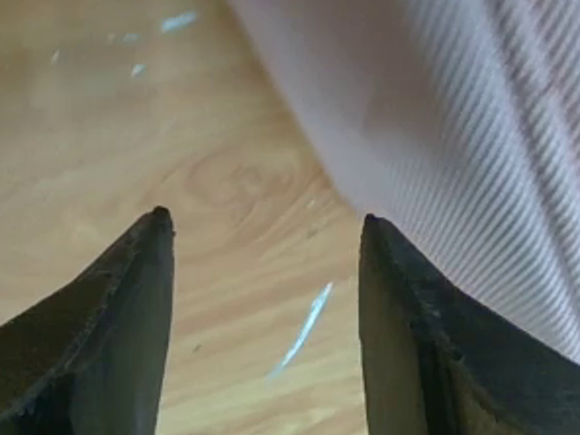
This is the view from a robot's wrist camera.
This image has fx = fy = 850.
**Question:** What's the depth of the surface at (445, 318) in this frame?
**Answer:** 0.100 m

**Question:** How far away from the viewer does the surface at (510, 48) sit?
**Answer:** 0.112 m

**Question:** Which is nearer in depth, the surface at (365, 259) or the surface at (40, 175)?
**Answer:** the surface at (365, 259)

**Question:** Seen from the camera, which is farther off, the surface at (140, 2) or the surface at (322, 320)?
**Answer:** the surface at (322, 320)

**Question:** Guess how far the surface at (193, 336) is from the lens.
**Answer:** 0.226 m

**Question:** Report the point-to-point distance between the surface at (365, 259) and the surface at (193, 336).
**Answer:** 0.099 m

